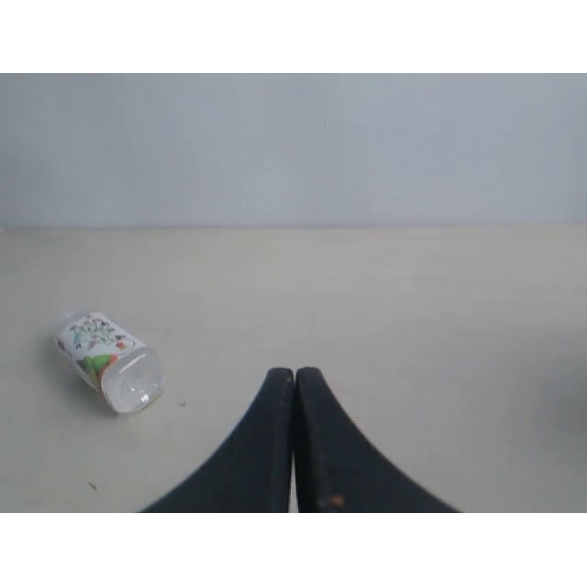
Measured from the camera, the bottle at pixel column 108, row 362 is 46 cm away.
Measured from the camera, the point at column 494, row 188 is 64 cm away.
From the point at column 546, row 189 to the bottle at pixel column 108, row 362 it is 59 cm.
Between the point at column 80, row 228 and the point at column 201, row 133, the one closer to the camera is the point at column 201, row 133.
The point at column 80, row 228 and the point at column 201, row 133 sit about 38 cm from each other.
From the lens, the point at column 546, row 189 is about 63 cm away.
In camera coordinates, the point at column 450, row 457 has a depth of 38 cm.
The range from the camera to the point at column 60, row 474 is 43 cm.
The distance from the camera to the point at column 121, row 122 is 76 cm.
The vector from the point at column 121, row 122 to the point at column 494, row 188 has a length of 60 cm.
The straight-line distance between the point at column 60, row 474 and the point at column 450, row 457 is 35 cm.
